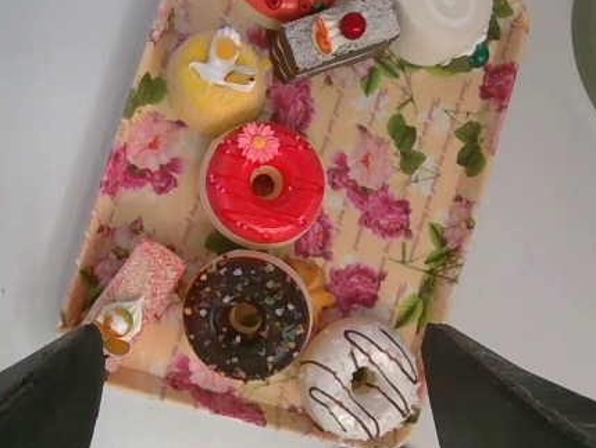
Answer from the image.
lateral delta fingertips to the floral tray at <399, 121>
(in mm)
right by 81 mm

Would you say the yellow cake at <220, 75> is left or right of the gripper?
left

Give me the fingertip distance to the chocolate donut at <247, 305>. (in mm)
roughly 167 mm

what's the side-to-side gap from the fingers to the red donut at <260, 166>
(in mm)
left by 3 mm

How far forward along the gripper's axis does the floral tray at <399, 121> sit relative to the gripper's fingertips? (in mm)
roughly 216 mm

What is the forward (approach-axis) distance from the jaw tips to the red donut at <260, 166>? (in mm)
roughly 157 mm

